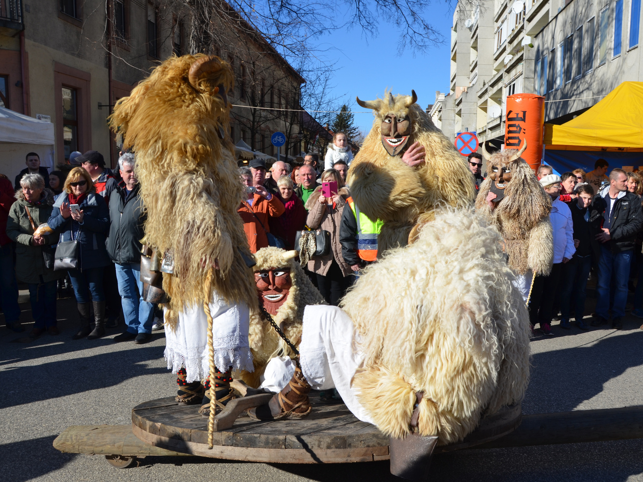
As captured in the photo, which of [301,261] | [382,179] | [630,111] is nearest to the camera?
[382,179]

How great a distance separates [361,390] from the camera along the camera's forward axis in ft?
8.01

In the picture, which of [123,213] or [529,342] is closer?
[529,342]

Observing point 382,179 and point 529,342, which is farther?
point 382,179

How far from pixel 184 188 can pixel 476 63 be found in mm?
39500

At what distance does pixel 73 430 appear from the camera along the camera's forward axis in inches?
116

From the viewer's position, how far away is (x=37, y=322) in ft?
19.9

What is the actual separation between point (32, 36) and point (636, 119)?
1318cm

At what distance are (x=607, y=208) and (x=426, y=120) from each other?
4389 millimetres

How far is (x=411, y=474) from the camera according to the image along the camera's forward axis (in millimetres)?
2267

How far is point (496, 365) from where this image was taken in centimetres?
233

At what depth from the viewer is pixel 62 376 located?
4760mm

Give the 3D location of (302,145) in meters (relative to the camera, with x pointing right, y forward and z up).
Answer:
(-1.41, 40.47, 7.30)

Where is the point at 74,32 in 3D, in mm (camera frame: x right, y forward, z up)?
(-6595, 14373, 5587)

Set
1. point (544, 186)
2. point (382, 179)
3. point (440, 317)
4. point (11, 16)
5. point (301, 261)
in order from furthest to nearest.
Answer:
point (11, 16)
point (544, 186)
point (301, 261)
point (382, 179)
point (440, 317)

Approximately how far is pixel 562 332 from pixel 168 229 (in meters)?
5.23

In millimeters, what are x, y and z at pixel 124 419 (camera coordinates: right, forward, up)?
(-1410, 3834, -1277)

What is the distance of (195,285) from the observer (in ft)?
9.06

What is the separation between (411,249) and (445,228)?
0.18 m

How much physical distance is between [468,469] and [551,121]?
20660mm

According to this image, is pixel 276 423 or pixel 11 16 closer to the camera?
pixel 276 423

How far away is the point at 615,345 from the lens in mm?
5655

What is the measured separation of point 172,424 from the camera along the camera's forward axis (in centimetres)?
267
